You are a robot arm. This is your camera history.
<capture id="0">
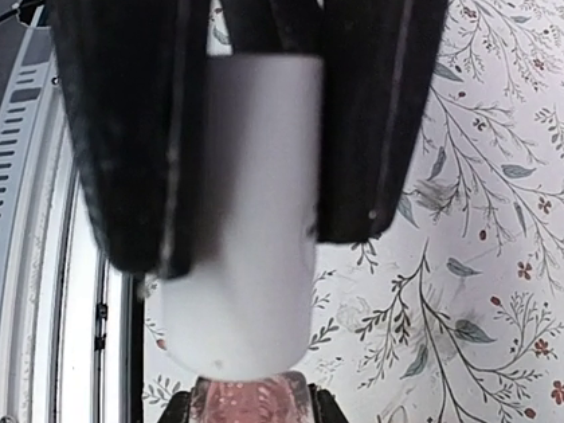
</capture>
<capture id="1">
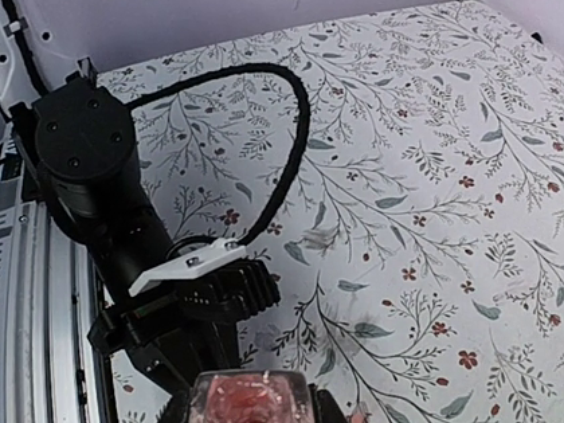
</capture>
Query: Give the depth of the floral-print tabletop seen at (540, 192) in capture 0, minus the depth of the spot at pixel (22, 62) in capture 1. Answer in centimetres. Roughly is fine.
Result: 7 cm
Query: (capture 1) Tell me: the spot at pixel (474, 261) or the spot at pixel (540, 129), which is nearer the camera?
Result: The spot at pixel (474, 261)
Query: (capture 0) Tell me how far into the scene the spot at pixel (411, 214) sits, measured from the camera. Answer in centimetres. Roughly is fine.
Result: 32 cm
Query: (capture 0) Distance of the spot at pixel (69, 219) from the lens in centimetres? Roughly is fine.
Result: 30 cm
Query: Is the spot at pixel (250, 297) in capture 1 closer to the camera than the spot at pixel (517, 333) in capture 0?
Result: Yes
